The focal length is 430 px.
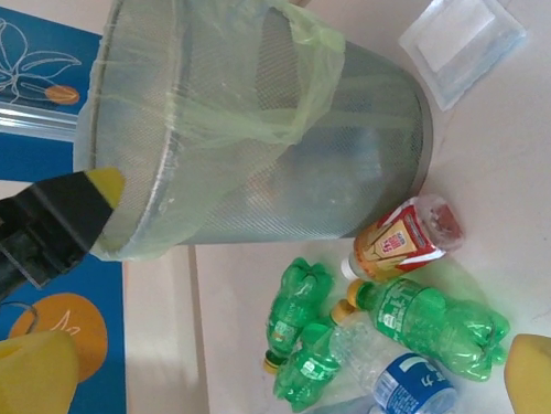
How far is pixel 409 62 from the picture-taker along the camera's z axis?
46.5cm

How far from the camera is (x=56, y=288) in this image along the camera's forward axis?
2.610ft

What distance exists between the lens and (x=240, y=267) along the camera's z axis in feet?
2.44

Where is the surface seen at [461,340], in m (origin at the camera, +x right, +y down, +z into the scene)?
(0.151, 0.108, 0.348)

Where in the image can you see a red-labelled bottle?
(403,237)

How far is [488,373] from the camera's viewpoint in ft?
1.12

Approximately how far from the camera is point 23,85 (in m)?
0.78

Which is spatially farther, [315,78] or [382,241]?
[382,241]

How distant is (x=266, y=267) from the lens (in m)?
0.68

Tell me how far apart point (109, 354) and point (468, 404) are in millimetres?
644

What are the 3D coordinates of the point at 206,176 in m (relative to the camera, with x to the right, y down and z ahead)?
(-0.046, -0.021, 0.291)

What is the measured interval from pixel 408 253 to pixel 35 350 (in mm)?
344

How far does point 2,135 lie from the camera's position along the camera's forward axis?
2.734 ft

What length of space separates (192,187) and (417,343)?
0.24 metres

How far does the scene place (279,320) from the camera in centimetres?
53.7

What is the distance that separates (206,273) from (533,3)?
67.9cm

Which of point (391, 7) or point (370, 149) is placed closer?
point (370, 149)

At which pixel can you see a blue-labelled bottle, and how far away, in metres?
(411,397), 0.374 metres

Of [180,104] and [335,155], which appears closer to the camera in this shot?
[180,104]
